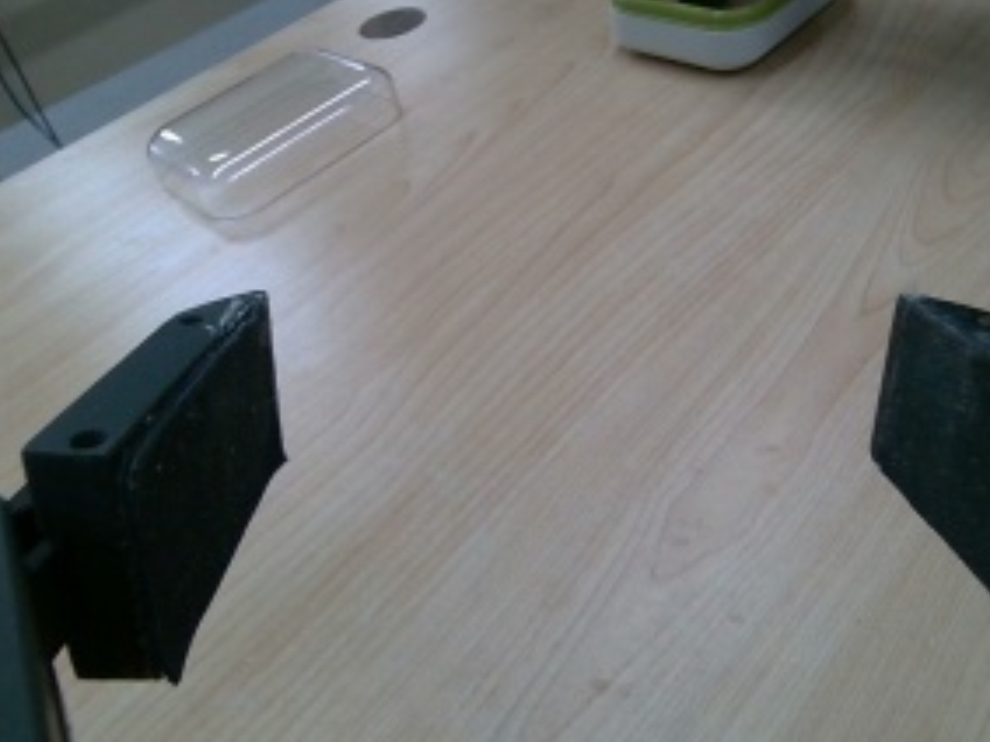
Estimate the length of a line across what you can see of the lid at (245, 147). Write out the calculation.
Actual size ≈ 13.8 cm
Edges: (173, 189), (379, 71)
Size in the image = √((379 − 173)² + (189 − 71)²) = 237 px
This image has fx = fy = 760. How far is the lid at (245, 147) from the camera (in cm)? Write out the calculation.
Depth = focal length × actual size ÷ size in the image = 760 × 13.8 ÷ 237 = 44.3 cm
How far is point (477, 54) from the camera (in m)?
0.493
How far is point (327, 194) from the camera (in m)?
0.406
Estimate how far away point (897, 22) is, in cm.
42.5
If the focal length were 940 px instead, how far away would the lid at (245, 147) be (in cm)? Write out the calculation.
Depth = focal length × actual size ÷ size in the image = 940 × 13.8 ÷ 237 = 54.7 cm
